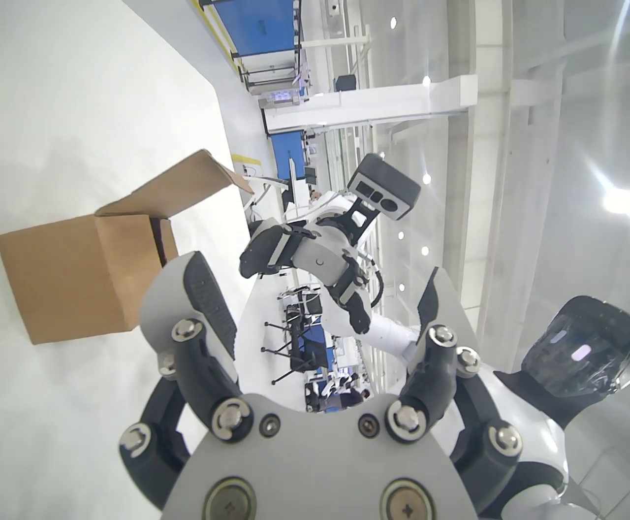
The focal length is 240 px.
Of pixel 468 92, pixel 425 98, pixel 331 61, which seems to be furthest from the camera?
pixel 331 61

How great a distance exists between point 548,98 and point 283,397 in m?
5.917

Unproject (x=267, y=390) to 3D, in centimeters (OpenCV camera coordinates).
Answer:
(-66.6, 160.9, 284.4)

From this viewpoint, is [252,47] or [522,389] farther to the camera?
[252,47]

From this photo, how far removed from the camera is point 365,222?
1.005 ft

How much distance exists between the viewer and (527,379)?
45.0cm

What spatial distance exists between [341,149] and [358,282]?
6398 mm

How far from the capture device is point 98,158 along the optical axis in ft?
0.763

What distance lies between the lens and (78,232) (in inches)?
5.25

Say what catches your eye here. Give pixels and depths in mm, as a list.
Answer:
- carton (83, 275): 138 mm

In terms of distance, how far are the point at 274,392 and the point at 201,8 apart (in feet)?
15.068

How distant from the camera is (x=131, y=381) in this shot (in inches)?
9.19

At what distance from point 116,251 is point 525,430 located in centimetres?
58.9

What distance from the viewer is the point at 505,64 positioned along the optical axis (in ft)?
11.237

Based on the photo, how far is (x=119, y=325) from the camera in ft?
0.482

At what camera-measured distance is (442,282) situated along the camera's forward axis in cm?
11.0

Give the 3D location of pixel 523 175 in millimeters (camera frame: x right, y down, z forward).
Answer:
(3267, -1375, 3627)

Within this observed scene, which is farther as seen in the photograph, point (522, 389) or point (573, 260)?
point (573, 260)
